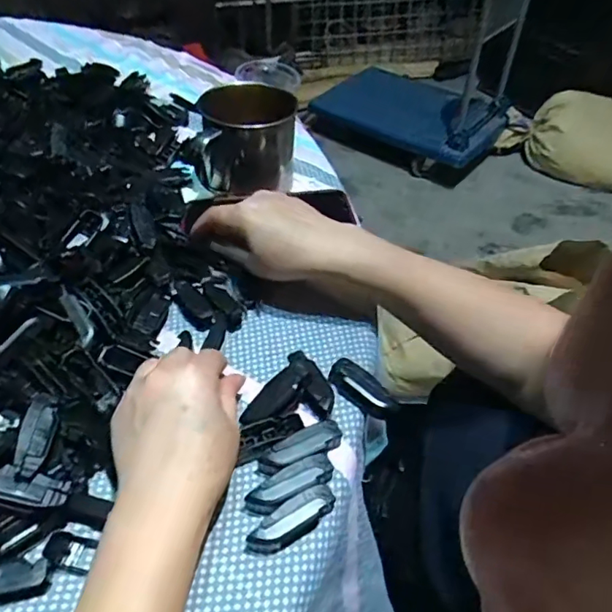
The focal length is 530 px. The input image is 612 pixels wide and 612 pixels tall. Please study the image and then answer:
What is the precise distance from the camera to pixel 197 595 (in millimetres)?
287

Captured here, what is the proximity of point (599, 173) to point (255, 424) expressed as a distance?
2270mm

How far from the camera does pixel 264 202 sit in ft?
1.316

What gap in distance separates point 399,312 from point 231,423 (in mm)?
177

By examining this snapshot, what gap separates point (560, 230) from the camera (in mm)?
2080

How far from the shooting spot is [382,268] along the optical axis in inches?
15.68

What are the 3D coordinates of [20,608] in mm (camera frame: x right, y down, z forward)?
(-151, 161, 281)

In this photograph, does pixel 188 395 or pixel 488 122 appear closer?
pixel 188 395

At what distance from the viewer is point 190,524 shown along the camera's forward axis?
26.4cm

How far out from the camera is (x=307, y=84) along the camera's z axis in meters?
2.662

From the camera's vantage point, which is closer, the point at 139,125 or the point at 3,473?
the point at 3,473

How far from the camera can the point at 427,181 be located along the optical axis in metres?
2.101

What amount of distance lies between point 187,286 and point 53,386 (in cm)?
13.4

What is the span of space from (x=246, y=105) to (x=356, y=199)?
4.904ft

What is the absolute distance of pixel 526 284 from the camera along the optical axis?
0.884 m

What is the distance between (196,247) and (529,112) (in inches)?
98.62

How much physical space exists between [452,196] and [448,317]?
5.772ft

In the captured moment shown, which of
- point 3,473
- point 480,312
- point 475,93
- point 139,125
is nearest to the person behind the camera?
point 3,473

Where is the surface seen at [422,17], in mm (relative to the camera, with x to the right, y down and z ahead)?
(543, -1348, 2473)

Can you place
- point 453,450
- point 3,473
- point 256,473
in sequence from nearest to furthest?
point 3,473
point 256,473
point 453,450

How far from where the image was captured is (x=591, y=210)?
6.840 feet

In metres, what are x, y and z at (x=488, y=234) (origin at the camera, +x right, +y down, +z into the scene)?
(0.687, -0.267, 1.991)

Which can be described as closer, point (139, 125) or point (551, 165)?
point (139, 125)
